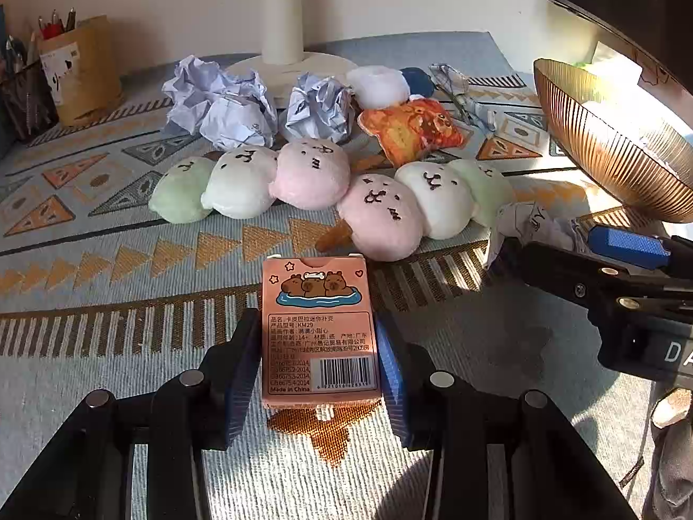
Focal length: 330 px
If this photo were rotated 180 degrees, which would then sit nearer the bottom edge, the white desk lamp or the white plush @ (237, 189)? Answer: the white desk lamp
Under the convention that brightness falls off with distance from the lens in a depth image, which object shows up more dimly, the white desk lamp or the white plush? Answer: the white desk lamp
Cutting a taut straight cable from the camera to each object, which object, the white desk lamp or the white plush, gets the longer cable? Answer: the white desk lamp
